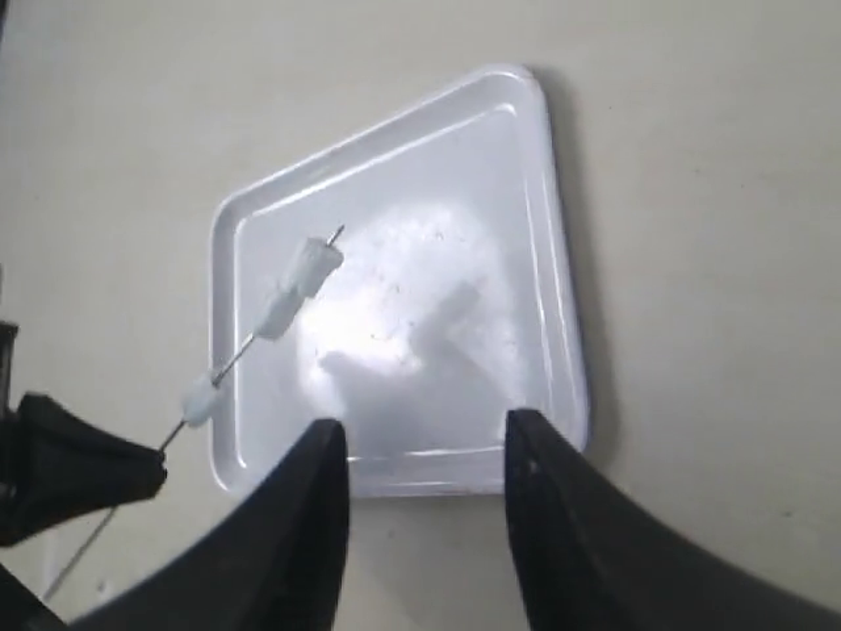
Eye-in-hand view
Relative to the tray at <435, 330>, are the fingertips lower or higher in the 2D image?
lower
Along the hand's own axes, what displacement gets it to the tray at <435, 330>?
right 0.4 inches; down 2.4 inches; forward 7.8 inches
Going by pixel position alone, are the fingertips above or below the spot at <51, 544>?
above
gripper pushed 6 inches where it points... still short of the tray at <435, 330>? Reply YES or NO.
YES
